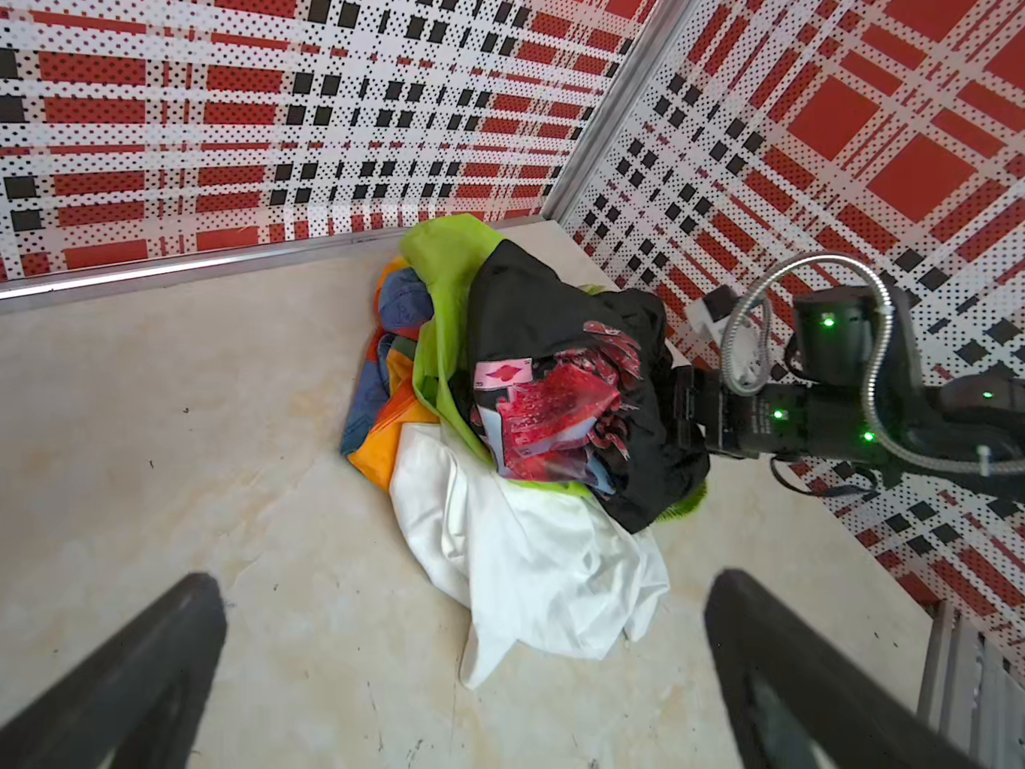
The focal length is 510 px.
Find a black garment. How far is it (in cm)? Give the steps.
Pixel: (531, 313)
Edge pixels: (492, 253), (703, 481)
Size in the image = sqrt((703 - 492)^2 + (481 - 253)^2) = 311 px
Actual size ≈ 25.4 cm
Distance = focal length * actual size / size in the image = 510 * 25.4 / 311 = 41.7 cm
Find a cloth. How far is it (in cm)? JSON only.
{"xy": [556, 579], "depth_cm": 41.3}
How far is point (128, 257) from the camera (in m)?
0.510
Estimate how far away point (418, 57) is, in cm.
55.2
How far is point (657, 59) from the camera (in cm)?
74.7
